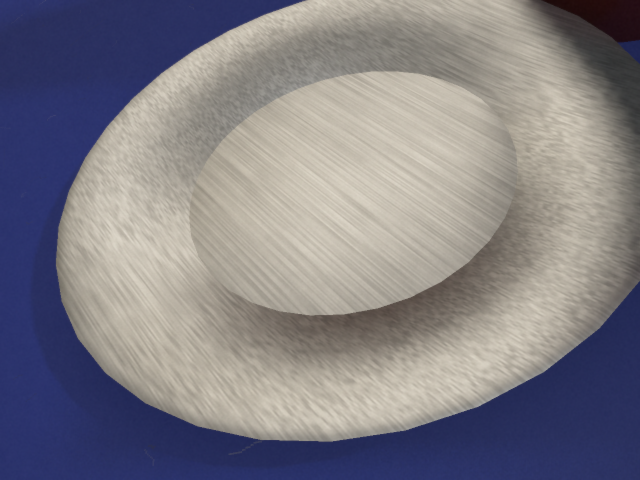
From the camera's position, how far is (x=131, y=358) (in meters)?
0.197

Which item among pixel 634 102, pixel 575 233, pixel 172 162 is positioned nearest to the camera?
pixel 575 233

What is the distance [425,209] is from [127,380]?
114 millimetres

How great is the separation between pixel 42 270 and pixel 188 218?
6.4 centimetres

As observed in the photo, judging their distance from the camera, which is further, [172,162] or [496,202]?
[172,162]

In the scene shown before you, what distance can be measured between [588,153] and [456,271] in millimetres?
61

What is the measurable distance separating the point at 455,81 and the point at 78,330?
0.572 ft

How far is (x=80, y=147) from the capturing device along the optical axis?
0.305 metres

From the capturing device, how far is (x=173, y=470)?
7.39 inches

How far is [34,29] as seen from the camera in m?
0.398

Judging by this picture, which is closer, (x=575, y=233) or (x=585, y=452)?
(x=585, y=452)

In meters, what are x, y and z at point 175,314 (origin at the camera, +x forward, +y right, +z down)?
(0.211, -0.048, 0.025)

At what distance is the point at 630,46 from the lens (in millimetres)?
258

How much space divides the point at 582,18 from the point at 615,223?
11.3 cm

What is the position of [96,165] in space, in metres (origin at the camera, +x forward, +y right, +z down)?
(0.264, -0.093, -0.031)

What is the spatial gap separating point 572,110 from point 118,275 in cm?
17.2

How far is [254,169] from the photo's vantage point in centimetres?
25.8

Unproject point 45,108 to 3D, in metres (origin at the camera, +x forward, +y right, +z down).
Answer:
(0.335, -0.145, -0.069)

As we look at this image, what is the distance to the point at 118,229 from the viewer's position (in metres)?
0.242

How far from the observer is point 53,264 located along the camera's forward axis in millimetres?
257

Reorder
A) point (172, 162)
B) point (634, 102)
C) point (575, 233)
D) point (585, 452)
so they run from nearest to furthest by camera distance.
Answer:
point (585, 452)
point (575, 233)
point (634, 102)
point (172, 162)

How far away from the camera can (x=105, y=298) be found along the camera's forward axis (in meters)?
0.218
